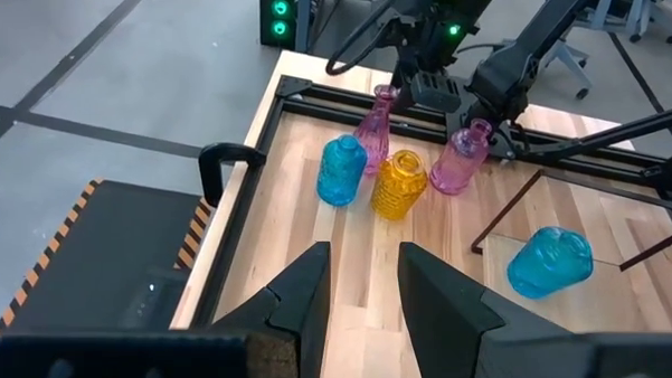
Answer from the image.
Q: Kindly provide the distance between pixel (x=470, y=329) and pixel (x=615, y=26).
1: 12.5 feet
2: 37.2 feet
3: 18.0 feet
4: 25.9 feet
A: 1: 12.5 feet
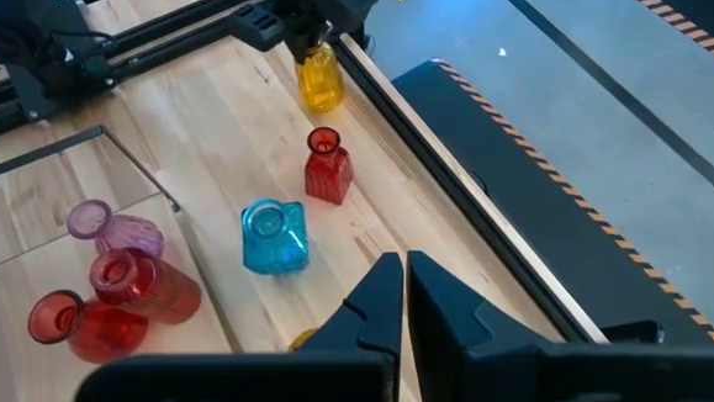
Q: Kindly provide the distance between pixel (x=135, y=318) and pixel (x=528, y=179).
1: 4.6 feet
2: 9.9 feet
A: 1: 4.6 feet
